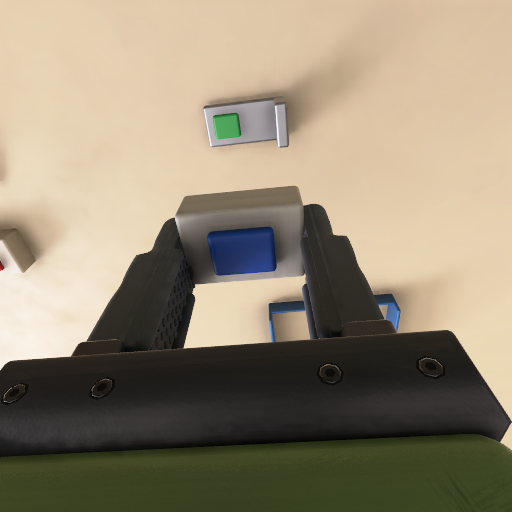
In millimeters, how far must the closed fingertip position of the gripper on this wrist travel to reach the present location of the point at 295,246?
30

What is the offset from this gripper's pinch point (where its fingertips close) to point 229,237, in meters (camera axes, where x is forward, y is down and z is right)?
(-0.029, 0.002, -0.006)

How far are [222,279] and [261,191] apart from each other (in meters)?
0.041

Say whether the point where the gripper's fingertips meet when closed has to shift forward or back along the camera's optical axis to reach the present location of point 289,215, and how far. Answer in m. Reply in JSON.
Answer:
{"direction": "back", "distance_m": 0.029}

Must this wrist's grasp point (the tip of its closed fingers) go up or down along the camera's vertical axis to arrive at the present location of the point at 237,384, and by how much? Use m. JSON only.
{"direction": "down", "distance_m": 0.032}

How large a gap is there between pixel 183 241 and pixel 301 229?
0.047 metres

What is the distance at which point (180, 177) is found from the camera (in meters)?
0.254

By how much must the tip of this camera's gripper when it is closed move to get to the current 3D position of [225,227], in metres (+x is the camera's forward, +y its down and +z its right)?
(-0.026, -0.002, -0.008)

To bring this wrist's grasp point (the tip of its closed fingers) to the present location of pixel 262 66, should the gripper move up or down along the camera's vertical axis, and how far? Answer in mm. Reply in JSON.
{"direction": "up", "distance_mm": 114}

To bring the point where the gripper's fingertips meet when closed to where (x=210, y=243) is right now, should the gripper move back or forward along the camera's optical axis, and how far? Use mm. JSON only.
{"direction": "back", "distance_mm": 27}

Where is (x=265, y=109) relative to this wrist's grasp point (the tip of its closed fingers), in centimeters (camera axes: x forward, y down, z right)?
(6.8, -9.1, 1.1)

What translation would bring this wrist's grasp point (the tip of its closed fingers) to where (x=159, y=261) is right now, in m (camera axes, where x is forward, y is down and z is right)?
(-0.036, 0.011, -0.030)

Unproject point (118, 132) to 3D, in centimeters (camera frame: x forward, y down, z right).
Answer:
(23.6, -8.9, -9.9)

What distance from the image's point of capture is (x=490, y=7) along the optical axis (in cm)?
19.4

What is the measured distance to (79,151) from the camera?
0.799ft

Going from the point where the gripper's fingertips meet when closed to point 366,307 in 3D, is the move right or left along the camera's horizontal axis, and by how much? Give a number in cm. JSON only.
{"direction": "right", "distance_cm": 3.3}

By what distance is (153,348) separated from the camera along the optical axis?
0.314 ft

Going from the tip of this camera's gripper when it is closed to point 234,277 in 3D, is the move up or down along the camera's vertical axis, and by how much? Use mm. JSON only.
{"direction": "down", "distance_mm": 18}

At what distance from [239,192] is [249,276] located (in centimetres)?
3.6

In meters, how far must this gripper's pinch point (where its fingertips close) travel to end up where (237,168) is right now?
0.113
